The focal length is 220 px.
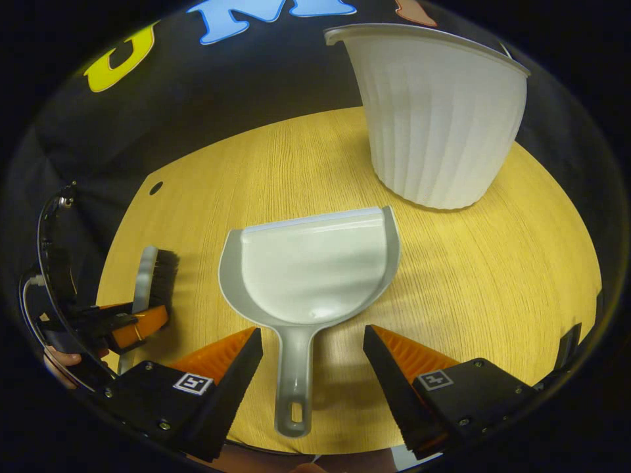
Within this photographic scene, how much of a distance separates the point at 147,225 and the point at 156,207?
0.05 metres

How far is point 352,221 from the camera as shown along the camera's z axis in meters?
0.24

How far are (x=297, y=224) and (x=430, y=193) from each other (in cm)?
15.6

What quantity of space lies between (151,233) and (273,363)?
1.156ft

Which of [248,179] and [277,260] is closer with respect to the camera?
[277,260]

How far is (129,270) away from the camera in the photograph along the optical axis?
0.964 ft

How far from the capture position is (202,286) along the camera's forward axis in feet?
0.79

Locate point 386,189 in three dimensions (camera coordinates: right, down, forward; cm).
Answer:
(9.3, -7.1, 26.9)

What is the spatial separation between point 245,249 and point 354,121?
1.181 feet

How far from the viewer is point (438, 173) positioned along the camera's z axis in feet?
0.60

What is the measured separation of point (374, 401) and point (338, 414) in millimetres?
36

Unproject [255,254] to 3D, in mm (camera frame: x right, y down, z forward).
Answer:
(-69, 23, 242)

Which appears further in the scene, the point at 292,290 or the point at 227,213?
the point at 227,213

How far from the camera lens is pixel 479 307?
164 mm

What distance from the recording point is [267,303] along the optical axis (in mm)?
208

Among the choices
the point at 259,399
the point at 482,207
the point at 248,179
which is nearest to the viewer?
the point at 259,399

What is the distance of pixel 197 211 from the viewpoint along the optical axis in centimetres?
32.5

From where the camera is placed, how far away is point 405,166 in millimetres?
203

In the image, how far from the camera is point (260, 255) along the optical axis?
0.790 ft

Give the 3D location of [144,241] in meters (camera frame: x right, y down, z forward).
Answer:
(-0.330, 0.001, 0.325)

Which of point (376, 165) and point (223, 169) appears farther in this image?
point (223, 169)

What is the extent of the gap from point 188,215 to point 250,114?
31.5 centimetres

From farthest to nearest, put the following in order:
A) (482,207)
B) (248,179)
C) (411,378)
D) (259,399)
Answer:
(248,179) > (482,207) > (259,399) > (411,378)
